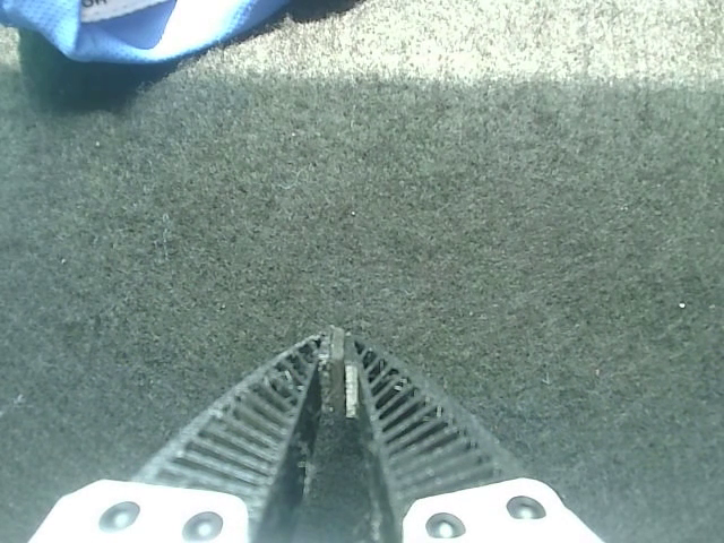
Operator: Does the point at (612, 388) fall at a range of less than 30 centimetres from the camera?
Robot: yes
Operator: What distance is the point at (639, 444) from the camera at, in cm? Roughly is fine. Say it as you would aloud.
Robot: fourteen centimetres
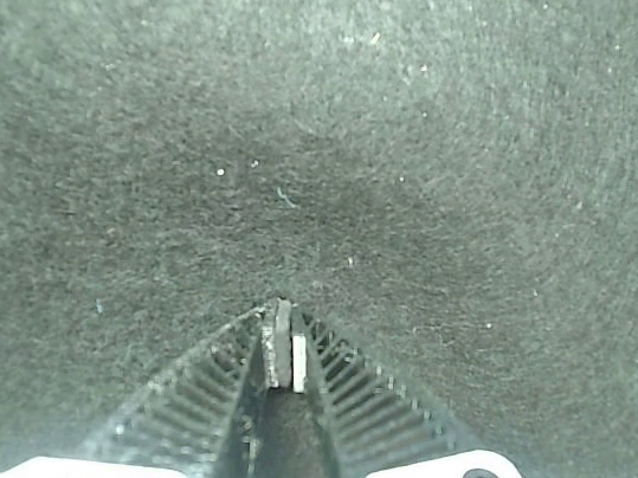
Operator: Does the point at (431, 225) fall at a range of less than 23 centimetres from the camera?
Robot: yes
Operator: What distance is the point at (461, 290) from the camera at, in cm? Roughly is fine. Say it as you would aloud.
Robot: twelve centimetres
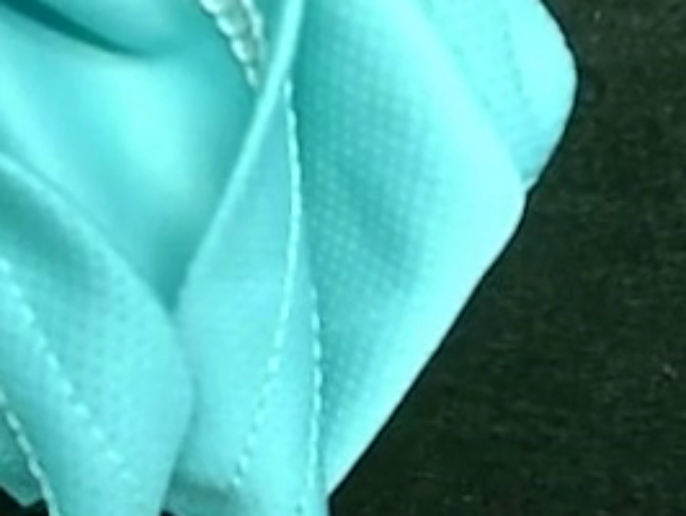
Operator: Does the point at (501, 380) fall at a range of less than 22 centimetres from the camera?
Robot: yes
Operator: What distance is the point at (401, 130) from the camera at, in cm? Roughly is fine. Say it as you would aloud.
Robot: twelve centimetres
